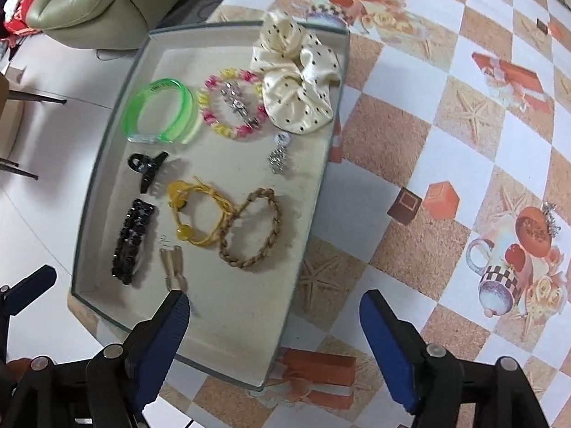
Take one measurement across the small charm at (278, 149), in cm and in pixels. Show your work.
Real size: about 3.5 cm
Endpoints: (275, 174), (281, 131)
Size in pixels = sqrt((281 - 275)^2 + (174 - 131)^2) = 43 px
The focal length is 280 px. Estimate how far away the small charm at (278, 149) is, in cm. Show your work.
Distance from the camera = focal length * real size / size in pixels = 280 * 3.5 / 43 = 22.8 cm
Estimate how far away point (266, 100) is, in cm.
21.0
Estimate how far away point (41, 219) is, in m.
1.08
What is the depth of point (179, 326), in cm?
10.5
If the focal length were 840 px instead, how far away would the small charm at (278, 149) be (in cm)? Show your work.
Distance from the camera = focal length * real size / size in pixels = 840 * 3.5 / 43 = 68.4 cm
